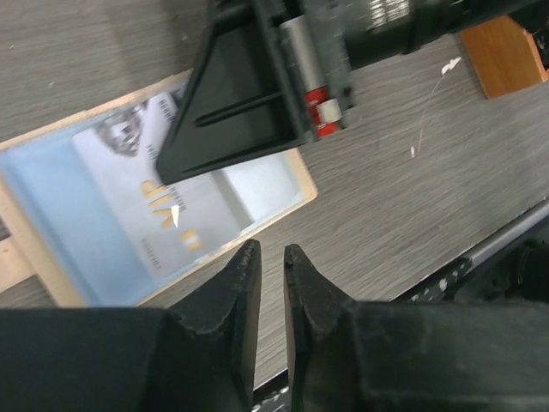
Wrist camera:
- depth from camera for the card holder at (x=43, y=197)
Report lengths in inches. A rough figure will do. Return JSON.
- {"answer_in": 7}
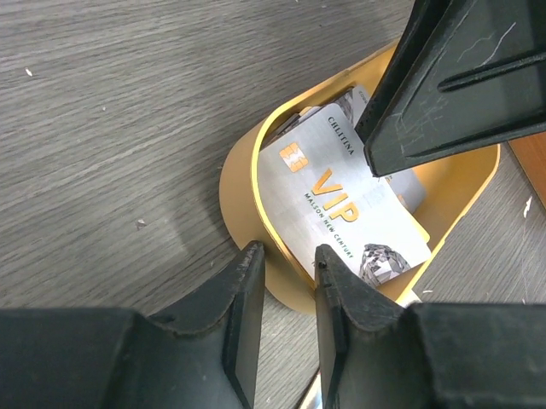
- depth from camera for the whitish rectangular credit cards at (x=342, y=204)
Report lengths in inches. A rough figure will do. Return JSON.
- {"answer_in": 6}
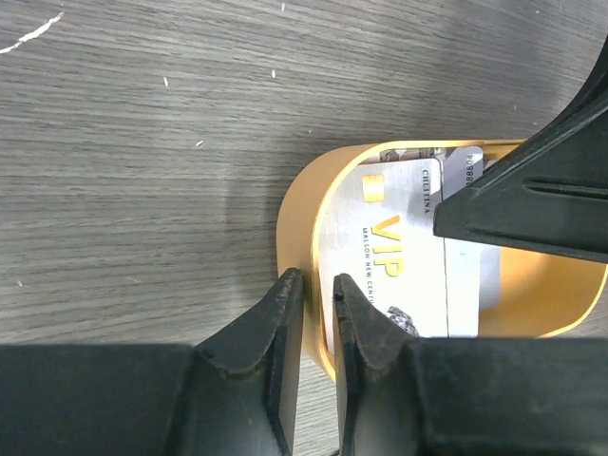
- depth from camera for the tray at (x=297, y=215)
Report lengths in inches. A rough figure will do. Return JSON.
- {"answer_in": 6}
